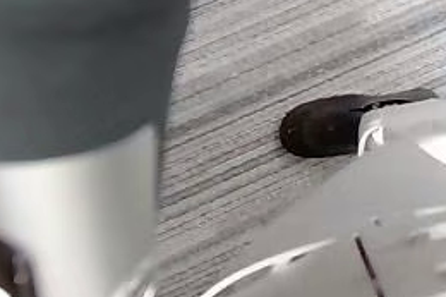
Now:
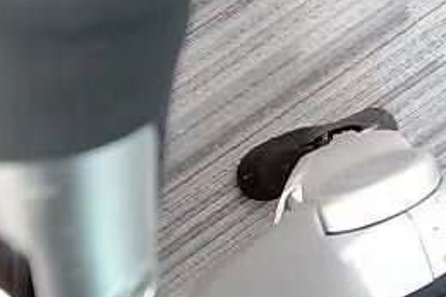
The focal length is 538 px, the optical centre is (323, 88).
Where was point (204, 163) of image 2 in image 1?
[250, 110]
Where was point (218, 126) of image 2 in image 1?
[270, 76]
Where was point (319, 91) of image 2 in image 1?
[374, 62]
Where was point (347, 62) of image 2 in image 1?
[406, 39]
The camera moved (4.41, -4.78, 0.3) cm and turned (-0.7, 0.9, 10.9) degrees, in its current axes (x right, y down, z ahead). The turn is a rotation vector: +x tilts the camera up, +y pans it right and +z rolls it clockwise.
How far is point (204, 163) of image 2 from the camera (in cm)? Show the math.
In image 1: (250, 110)
Lens distortion: small
Corrected for the turn = (250, 110) rotated by (0.7, -0.9, -10.9) degrees = (246, 118)
Shift in y = 118 − 163 = -45 px
Pixels from centre = 118 − 88 = 30 px
Depth = (focal length × move down − pixels from centre × move ahead) / shift = (538 × (-4.78) − 30 × 0.3) / (-45) = (-2571.64 − 9) / (-45) = -2580.64 / (-45) = 57.3 cm
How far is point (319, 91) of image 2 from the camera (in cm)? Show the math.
In image 1: (374, 62)
Lens distortion: small
Corrected for the turn = (374, 62) rotated by (0.7, -0.9, -10.9) degrees = (359, 47)
Shift in y = 47 − 91 = -44 px
Pixels from centre = 47 − 88 = -41 px
Depth = (focal length × move down − pixels from centre × move ahead) / shift = (538 × (-4.78) − (-41) × 0.3) / (-44) = (-2571.64 − (-12.3)) / (-44) = -2559.34 / (-44) = 58.2 cm
